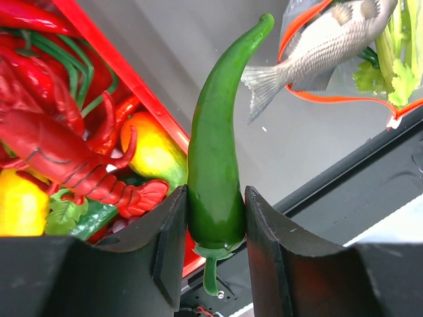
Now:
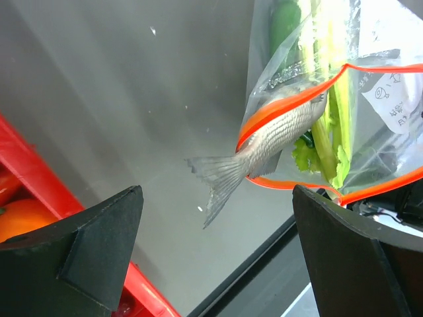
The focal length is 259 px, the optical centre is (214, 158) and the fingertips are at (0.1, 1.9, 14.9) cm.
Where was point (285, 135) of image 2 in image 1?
[330, 52]
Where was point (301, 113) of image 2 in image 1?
[350, 30]
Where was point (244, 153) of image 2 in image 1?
[283, 65]
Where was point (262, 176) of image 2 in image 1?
[308, 91]
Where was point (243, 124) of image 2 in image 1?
[281, 38]
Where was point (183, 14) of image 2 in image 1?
out of view
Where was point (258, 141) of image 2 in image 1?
[297, 56]
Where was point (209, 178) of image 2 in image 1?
[251, 82]
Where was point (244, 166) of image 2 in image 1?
[282, 75]
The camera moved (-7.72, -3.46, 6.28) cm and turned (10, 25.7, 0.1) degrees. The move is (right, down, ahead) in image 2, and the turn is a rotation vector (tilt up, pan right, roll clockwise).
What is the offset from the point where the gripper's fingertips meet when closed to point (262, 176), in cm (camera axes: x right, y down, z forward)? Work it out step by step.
Match in image 1: (308, 91)
Lens distortion: small
With the camera's turn undone = (308, 91) rotated by (-10, -25.7, -0.1) degrees = (187, 141)
Shift in x = 187 − 262 = -75 px
Pixels from centre = 187 − 214 = -27 px
Depth = (focal length × move right − pixels from centre × move ahead) / shift = (259 × (-7.72) − (-27) × 6.28) / (-75) = (-1999.48 − (-169.56)) / (-75) = -1829.92 / (-75) = 24.4 cm
Right of the camera ≈ 4.4 cm
Down from the camera ≈ 1.6 cm
Offset = (right, down, depth) − fingertips = (4.4, 1.6, 24.4) − (0.1, 1.9, 14.9) = (4.3, -0.3, 9.5) cm
Between the fingers? no
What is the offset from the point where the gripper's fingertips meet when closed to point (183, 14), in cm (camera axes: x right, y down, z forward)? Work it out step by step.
Match in image 1: out of view, so can't triangulate
Depth by eye ≈ 23.4 cm
Right of the camera ≈ -2.9 cm
Down from the camera ≈ -13.2 cm
Offset = (right, down, depth) − fingertips = (-2.9, -13.2, 23.4) − (0.1, 1.9, 14.9) = (-3.0, -15.1, 8.5) cm
Between the fingers? no
